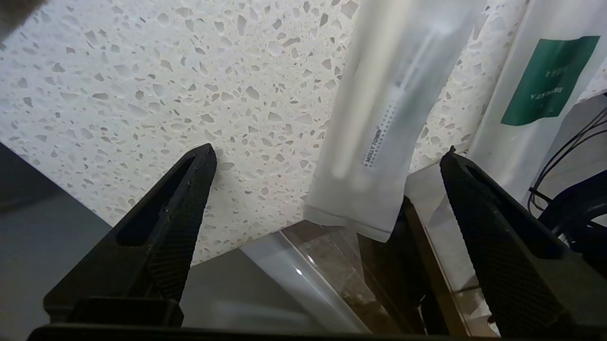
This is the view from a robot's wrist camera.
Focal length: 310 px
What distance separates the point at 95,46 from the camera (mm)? approximately 106 millimetres
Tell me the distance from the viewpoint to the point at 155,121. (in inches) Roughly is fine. approximately 5 inches
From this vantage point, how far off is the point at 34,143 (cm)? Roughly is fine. approximately 13 centimetres
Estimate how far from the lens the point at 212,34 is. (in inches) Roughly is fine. approximately 4 inches
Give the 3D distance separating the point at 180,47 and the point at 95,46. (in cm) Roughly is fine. approximately 3 centimetres
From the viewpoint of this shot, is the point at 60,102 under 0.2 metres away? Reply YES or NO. YES
